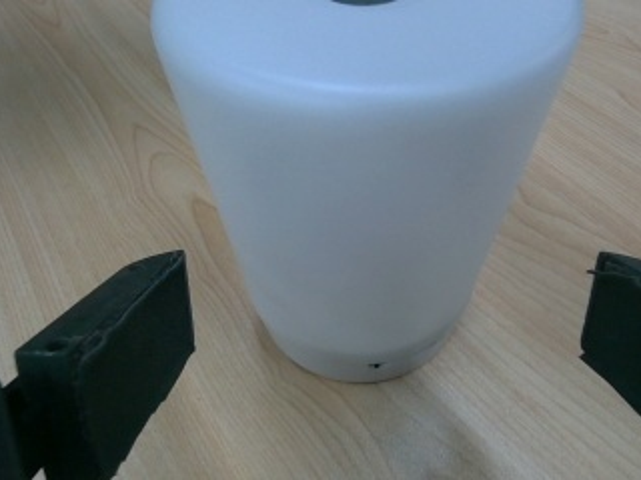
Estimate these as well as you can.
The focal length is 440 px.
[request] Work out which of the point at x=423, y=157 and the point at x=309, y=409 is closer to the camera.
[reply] the point at x=423, y=157
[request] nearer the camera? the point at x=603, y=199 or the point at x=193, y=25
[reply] the point at x=193, y=25
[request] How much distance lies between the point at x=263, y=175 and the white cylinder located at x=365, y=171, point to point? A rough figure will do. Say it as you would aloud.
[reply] two centimetres
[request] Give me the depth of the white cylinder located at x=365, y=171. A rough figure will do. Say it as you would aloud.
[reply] eight centimetres
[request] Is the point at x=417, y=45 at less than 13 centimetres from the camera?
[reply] yes
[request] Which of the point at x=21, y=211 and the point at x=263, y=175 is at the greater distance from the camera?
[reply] the point at x=21, y=211
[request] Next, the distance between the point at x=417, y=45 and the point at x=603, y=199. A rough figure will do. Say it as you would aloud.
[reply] seventeen centimetres
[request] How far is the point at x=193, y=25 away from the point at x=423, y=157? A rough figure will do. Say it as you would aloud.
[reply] five centimetres
